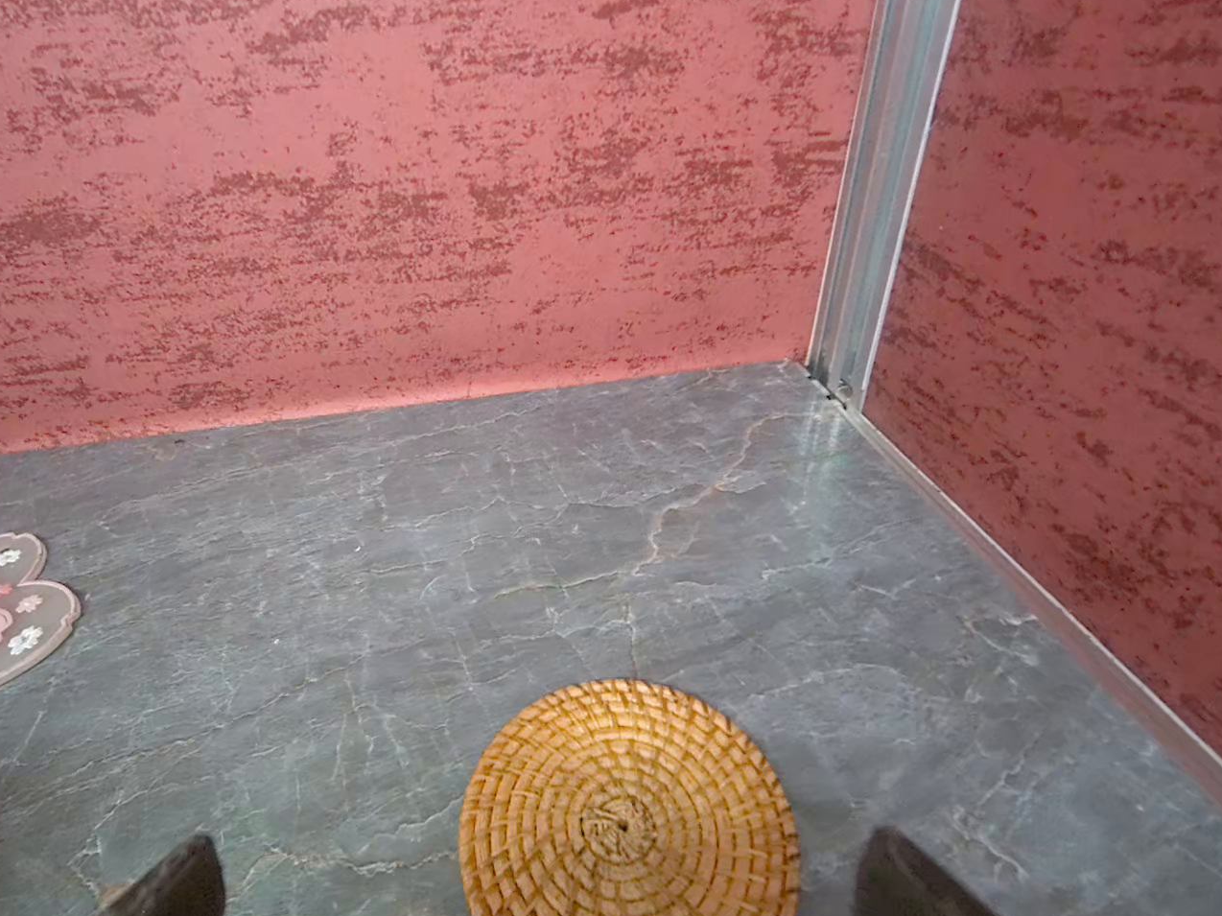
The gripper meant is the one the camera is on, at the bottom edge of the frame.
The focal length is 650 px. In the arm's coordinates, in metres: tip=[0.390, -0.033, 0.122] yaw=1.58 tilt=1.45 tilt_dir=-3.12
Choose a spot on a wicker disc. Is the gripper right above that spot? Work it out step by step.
Wicker disc: at (626, 836)
Spot straight below the gripper: below the image
Offset right in the image ≈ 0.022 m
Offset up in the image ≈ 0.067 m
Image right, in the arm's axes = (cos(yaw), sin(yaw)) = (cos(1.58), sin(1.58)) = (-0.009, 1.000)
Image up, in the arm's axes = (-sin(yaw), cos(yaw)) = (-1.000, -0.009)
Move = offset right · image right + offset up · image up = 0.022 · (-0.009, 1.000) + 0.067 · (-1.000, -0.009) = (-0.067, 0.021) m
Target = tip + move = (0.390, -0.033) + (-0.067, 0.021) = (0.323, -0.012) m
Length of the move = √((-0.067)² + 0.021²) = 0.070 m
Lined up (within 0.02 m)? 0.070 ≥ 0.02, so no
